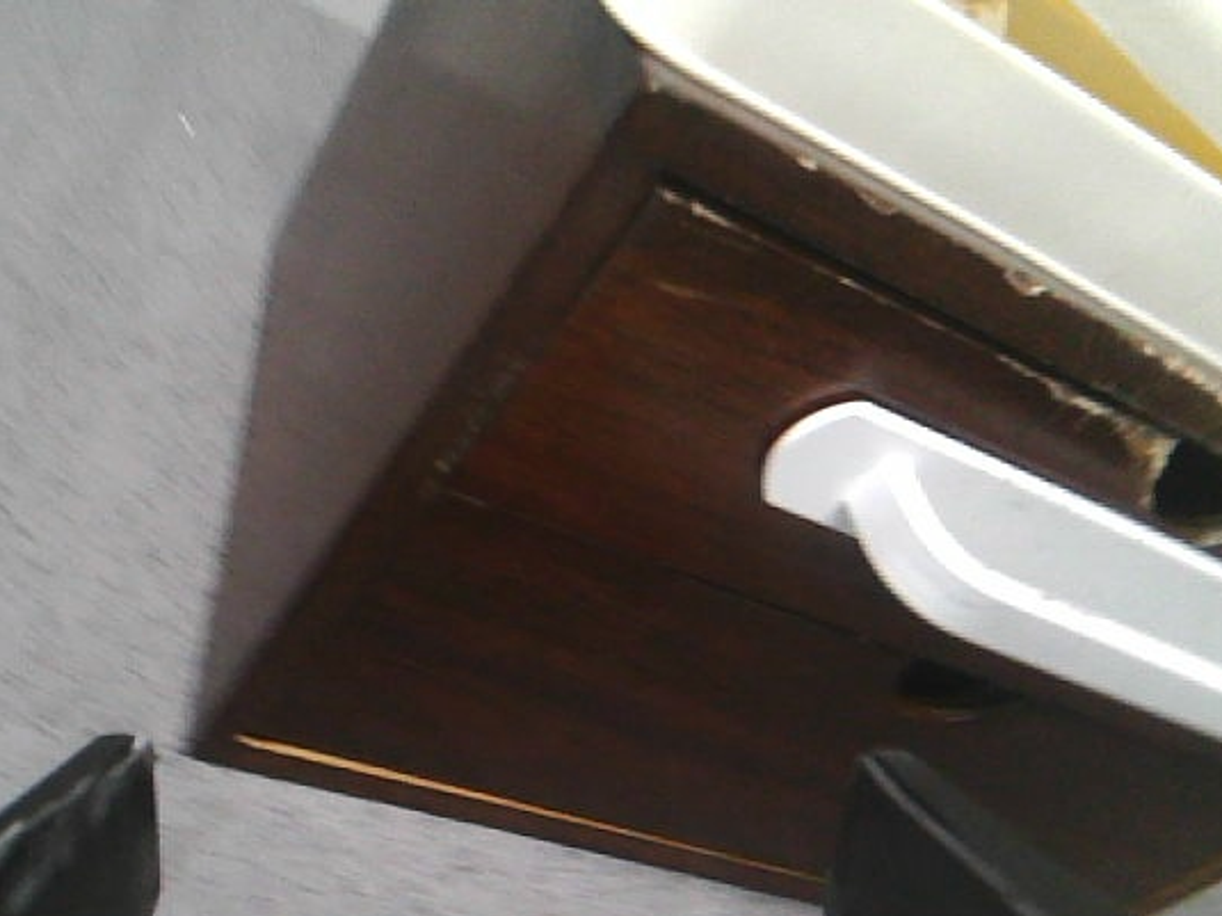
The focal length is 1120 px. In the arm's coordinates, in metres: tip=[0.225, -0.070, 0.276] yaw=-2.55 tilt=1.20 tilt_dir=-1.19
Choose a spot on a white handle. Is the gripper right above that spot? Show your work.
White handle: pixel (1022, 599)
Where the gripper would land: below the image
Error right in the image ≈ 0.124 m
Error up in the image ≈ 0.090 m
Image right, in the arm's axes = (cos(yaw), sin(yaw)) = (cos(-2.55), sin(-2.55)) = (-0.830, -0.558)
Image up, in the arm's axes = (-sin(yaw), cos(yaw)) = (0.558, -0.830)
Move = error right × image right + error up × image up = 0.124 × (-0.830, -0.558) + 0.090 × (0.558, -0.830) = (-0.053, -0.144) m
New position = tip + move = (0.225, -0.070) + (-0.053, -0.144) = (0.172, -0.214) m
Length of the move = √((-0.053)² + (-0.144)²) = 0.153 m
Lined up (within 0.02 m)? 0.153 ≥ 0.02, so no
